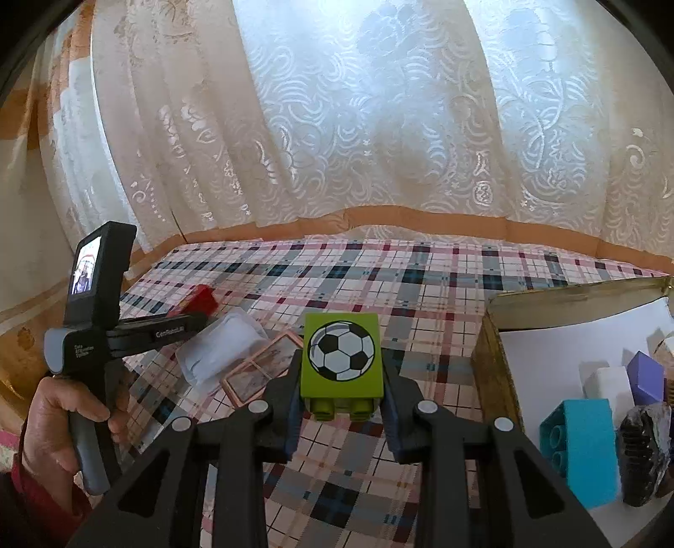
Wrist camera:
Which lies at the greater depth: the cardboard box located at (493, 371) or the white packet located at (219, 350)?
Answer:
The white packet.
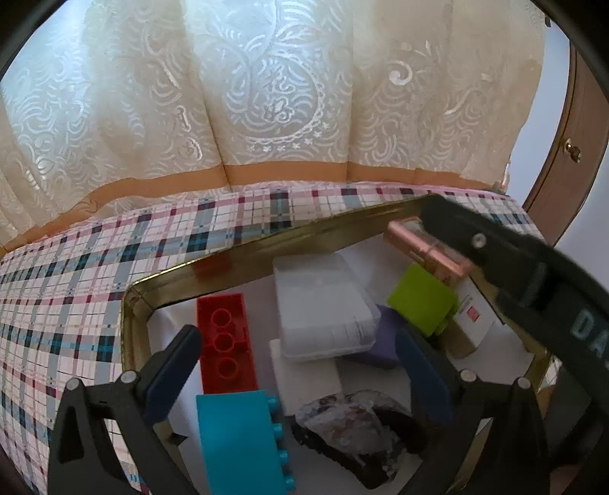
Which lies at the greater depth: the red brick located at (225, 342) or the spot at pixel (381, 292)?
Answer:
The spot at pixel (381, 292).
